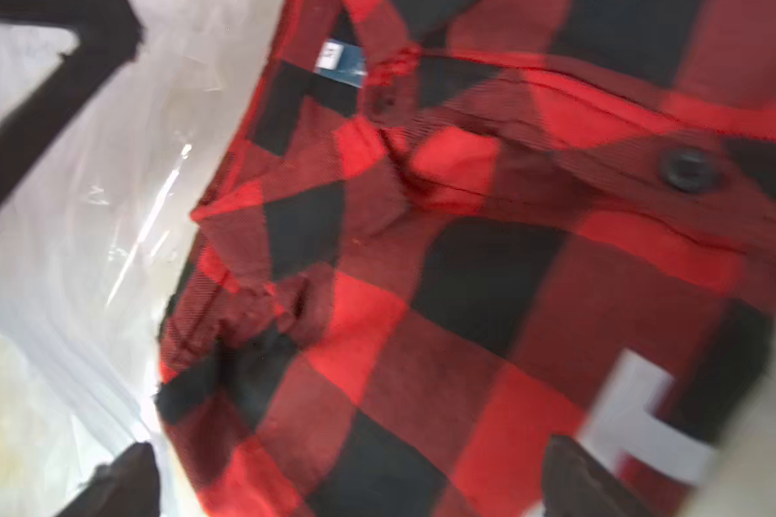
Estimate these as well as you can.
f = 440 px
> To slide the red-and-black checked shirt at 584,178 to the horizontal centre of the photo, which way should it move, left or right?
left
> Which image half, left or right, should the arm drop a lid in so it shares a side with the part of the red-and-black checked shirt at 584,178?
right
